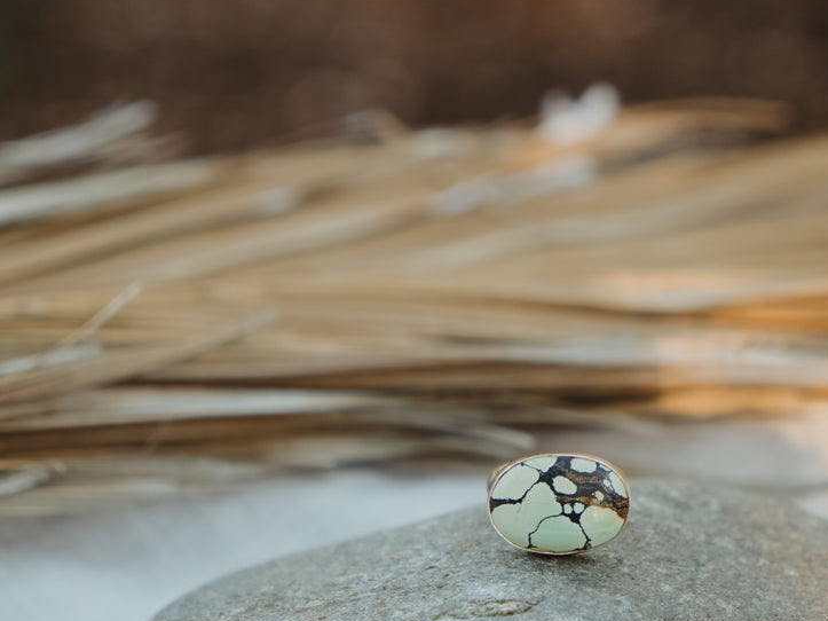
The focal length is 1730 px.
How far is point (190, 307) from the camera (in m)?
0.353
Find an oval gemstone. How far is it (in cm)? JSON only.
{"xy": [558, 503], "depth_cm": 26.5}
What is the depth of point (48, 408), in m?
0.328
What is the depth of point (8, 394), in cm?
31.7
